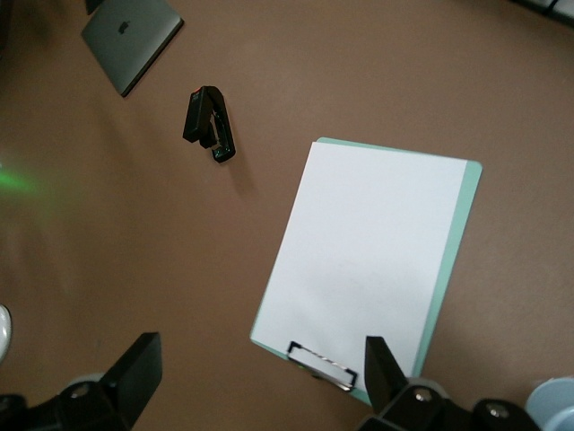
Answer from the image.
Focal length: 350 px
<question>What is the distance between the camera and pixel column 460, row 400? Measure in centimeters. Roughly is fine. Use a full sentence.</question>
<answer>Relative to the camera, pixel column 460, row 400 sits at a depth of 36 cm.</answer>
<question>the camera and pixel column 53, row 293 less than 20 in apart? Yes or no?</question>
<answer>No</answer>
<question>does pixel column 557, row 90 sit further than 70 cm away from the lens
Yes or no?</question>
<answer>No</answer>
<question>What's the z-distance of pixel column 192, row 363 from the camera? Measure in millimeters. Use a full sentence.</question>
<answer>The depth of pixel column 192, row 363 is 528 mm.</answer>
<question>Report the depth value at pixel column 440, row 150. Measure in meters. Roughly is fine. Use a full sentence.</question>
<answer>Relative to the camera, pixel column 440, row 150 sits at a depth of 0.43 m.</answer>
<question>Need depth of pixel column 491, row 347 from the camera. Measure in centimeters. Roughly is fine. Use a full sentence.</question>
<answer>Pixel column 491, row 347 is at a depth of 36 cm.</answer>
